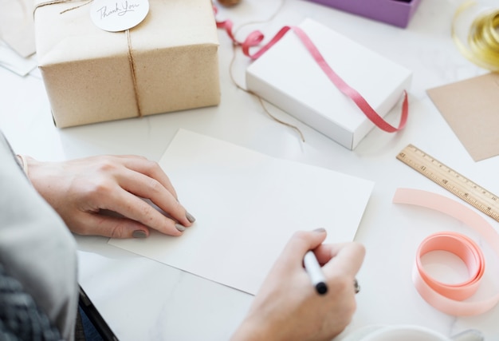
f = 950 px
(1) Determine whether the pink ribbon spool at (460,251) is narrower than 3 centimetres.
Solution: no
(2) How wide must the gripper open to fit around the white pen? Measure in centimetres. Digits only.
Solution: 1.0
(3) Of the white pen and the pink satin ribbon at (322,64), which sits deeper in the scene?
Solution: pink satin ribbon
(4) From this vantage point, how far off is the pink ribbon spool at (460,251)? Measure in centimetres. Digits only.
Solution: 75.5
